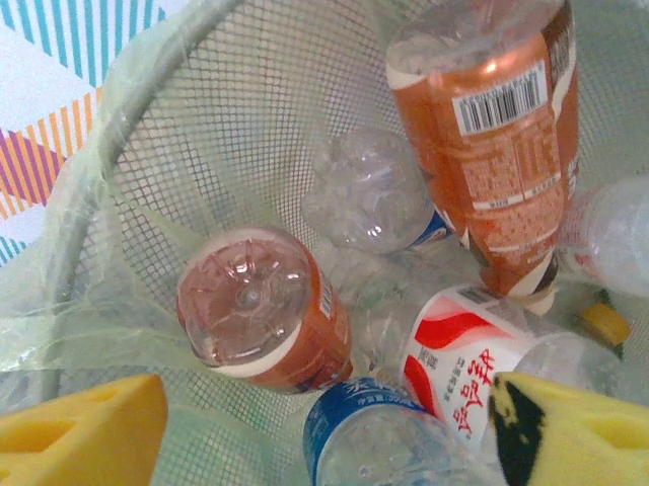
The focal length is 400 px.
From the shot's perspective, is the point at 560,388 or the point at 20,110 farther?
the point at 20,110

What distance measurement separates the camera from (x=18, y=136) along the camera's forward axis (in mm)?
338

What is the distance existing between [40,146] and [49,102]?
6.0 cm

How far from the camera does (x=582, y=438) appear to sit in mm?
62

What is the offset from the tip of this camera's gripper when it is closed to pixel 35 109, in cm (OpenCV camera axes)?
(-23.0, -14.4, 22.6)

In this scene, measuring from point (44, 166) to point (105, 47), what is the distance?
0.164m

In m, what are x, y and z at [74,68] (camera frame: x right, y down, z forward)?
(-0.182, -0.131, 0.292)

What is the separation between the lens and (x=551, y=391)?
78mm

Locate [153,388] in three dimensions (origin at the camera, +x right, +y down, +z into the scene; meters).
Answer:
(-0.037, 0.032, 0.088)

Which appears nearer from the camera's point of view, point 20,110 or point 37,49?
point 37,49

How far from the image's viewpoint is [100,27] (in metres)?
0.269

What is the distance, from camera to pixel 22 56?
27.3 centimetres

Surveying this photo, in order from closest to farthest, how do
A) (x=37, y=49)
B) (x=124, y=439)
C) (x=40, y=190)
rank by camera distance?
(x=124, y=439) < (x=37, y=49) < (x=40, y=190)

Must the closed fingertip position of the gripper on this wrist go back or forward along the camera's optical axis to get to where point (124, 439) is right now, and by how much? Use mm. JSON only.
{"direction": "back", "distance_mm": 17}

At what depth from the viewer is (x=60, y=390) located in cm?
12.6

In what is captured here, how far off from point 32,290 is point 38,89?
0.821 feet

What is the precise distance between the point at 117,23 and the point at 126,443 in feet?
0.947

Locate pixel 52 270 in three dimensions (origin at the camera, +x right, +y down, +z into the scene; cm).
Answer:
(-8.7, 0.9, 12.8)

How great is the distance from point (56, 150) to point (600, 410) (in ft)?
1.420

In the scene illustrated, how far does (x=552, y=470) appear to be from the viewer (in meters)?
0.070

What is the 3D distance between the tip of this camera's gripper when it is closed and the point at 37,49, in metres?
0.315

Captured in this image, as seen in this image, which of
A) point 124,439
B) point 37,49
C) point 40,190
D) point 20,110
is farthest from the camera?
point 40,190

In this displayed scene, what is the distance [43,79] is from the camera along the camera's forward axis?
0.294m

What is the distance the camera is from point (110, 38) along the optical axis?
278 mm

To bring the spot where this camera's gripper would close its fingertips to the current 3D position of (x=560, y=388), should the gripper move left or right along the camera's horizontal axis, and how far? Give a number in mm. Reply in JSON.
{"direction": "right", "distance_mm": 47}

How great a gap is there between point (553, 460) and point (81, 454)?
0.260 ft
